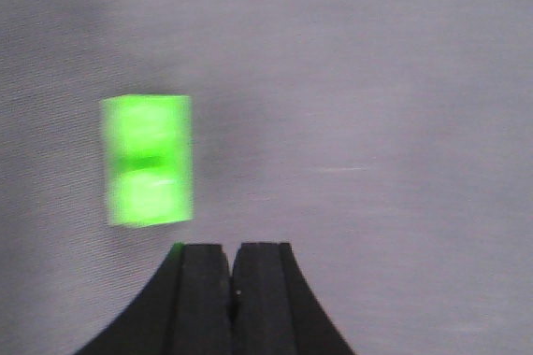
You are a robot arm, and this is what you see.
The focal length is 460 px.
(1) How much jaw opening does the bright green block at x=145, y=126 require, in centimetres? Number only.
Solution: 4.7
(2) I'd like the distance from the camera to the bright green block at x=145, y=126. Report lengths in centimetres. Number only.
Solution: 20.1
